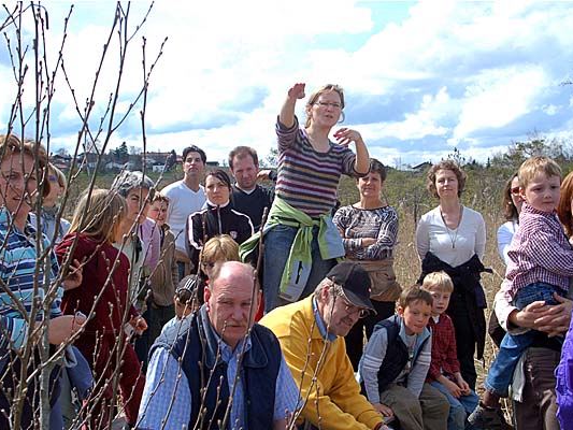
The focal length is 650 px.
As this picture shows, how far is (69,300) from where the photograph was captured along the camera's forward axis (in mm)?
3094

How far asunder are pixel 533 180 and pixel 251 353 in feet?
5.98

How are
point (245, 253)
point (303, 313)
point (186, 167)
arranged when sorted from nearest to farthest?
point (303, 313) < point (245, 253) < point (186, 167)

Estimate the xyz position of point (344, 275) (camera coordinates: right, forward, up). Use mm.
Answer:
(285, 3212, -298)

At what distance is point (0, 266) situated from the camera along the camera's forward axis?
2111 millimetres

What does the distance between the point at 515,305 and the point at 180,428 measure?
6.20ft

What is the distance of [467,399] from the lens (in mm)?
4472

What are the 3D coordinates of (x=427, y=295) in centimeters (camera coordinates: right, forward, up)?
(89, 414, -51)

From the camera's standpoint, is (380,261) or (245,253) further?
(380,261)

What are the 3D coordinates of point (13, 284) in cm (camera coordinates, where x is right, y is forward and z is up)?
(-99, 235, -25)

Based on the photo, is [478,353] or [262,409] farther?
[478,353]

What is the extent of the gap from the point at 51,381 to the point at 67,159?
962mm

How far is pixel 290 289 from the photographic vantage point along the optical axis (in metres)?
3.93

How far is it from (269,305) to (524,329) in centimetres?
149

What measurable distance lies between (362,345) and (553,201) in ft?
6.45

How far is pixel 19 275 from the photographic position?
2318 millimetres

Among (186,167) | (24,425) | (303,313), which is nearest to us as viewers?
(24,425)

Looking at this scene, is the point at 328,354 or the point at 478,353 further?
the point at 478,353

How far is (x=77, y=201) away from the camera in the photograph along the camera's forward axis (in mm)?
2970

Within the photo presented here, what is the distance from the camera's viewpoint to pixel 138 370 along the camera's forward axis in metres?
3.28

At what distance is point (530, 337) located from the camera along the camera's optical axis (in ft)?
11.1

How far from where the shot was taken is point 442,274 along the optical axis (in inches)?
173

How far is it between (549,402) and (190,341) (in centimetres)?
191
